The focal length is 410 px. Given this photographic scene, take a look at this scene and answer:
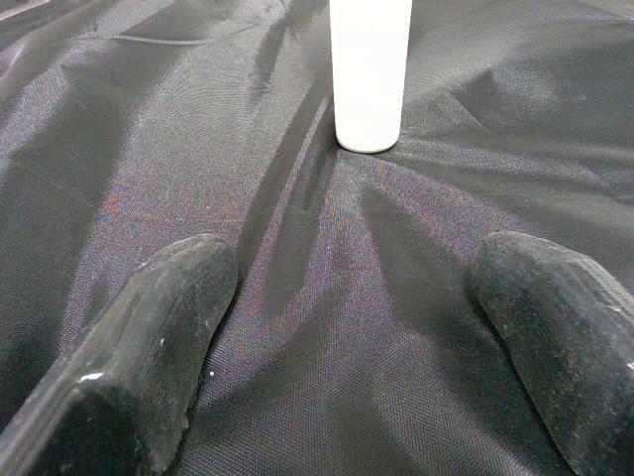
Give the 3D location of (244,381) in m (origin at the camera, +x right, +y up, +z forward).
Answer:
(-0.016, -0.030, 0.084)

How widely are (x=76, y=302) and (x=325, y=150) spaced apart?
94mm

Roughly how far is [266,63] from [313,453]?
0.178 m

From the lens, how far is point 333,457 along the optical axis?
7.7 centimetres

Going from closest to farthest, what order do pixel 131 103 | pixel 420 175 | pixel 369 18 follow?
pixel 369 18 → pixel 420 175 → pixel 131 103

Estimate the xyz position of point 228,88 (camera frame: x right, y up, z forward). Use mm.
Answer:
(-42, 66, 180)

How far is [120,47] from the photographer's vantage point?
0.201 meters

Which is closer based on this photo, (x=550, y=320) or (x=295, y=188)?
(x=550, y=320)

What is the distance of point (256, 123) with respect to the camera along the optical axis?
0.528ft

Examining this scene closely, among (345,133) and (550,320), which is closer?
(550,320)

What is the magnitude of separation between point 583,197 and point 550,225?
2.1cm

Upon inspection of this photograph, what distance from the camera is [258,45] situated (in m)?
0.215

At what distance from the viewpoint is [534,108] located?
168 mm

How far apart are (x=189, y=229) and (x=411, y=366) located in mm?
74

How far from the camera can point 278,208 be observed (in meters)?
0.127

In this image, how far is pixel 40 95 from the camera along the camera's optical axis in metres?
0.150

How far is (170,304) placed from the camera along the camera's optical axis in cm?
6.7

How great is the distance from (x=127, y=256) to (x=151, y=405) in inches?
2.41

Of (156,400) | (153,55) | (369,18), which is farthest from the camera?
(153,55)

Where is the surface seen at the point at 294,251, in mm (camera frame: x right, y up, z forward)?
(-8, -4, 114)

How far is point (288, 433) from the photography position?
3.14 inches

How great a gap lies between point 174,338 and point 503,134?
14.5cm

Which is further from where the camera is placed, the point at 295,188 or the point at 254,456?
the point at 295,188
